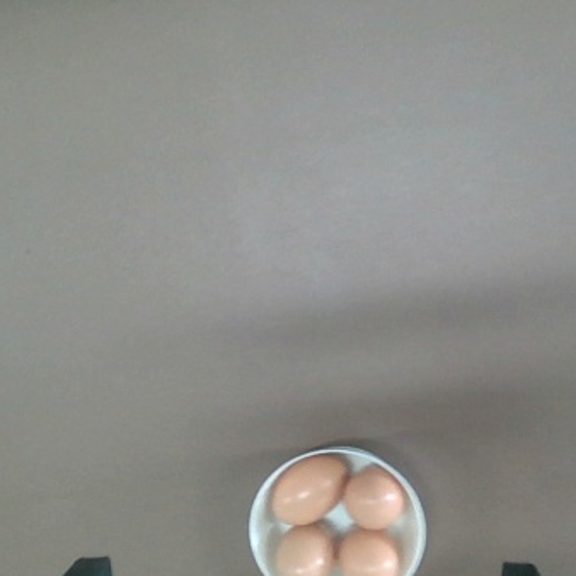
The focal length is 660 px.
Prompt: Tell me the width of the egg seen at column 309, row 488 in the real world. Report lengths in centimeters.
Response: around 4.0 centimeters

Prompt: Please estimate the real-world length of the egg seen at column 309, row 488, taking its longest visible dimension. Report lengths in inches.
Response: around 2.3 inches

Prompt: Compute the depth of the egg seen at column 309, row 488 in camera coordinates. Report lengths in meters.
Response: around 0.455 meters

